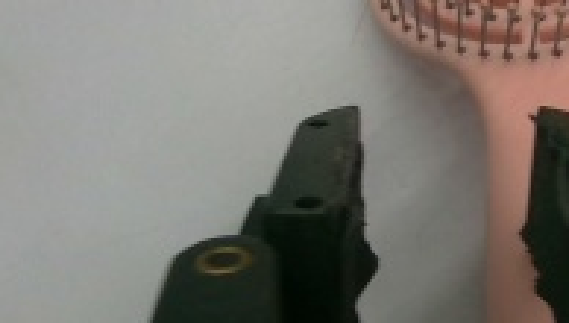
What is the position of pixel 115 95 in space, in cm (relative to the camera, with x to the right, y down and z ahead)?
(-4.2, -1.7, 17.4)

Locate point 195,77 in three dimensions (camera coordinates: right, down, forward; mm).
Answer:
(-22, -21, 170)

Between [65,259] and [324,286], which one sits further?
[65,259]

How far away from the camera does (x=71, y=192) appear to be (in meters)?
0.169

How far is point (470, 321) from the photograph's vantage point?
13.0 cm

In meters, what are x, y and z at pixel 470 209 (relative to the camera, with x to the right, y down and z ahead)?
(0.042, 0.011, 0.138)

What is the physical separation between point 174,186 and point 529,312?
0.309ft

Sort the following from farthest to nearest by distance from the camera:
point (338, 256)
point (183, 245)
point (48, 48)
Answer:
point (48, 48) → point (183, 245) → point (338, 256)

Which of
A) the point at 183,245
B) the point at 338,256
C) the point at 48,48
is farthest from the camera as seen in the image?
the point at 48,48

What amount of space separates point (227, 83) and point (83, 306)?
6.3 centimetres

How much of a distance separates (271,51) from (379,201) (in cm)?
4.9

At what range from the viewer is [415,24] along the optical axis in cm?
13.7

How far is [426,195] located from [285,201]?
0.066 metres

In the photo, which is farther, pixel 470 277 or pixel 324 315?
pixel 470 277

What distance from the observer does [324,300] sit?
3.23 inches

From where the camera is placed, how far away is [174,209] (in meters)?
0.159

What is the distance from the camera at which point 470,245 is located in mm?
135

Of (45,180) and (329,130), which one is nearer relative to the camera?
(329,130)

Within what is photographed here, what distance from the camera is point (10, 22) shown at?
19.2 cm

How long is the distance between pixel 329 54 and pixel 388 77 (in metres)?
0.016

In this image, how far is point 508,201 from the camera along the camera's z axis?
104 millimetres

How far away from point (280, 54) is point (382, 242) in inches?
2.19

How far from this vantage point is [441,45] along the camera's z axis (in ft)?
0.437
